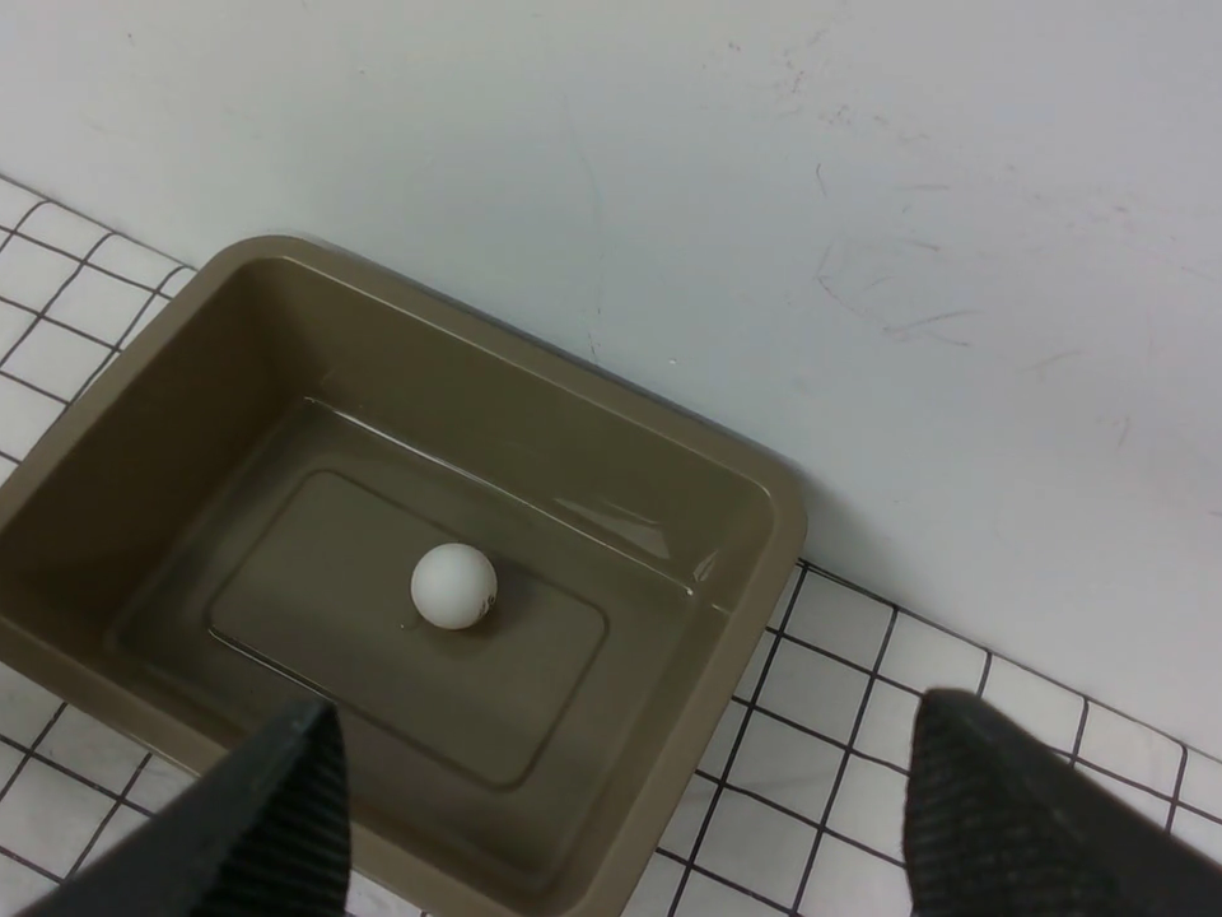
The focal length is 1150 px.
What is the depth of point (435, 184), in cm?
49.1
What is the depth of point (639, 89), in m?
0.391
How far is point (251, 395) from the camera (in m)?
0.598
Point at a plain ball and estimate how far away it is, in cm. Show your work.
Location: (456, 581)
Endpoints: (410, 585), (497, 585)
Apparent span = 497 - 410 = 87 px
Real span ≈ 4.1 cm
Distance from the camera = focal length × real span / apparent span = 1150 × 4.1 / 87 = 54.2 cm
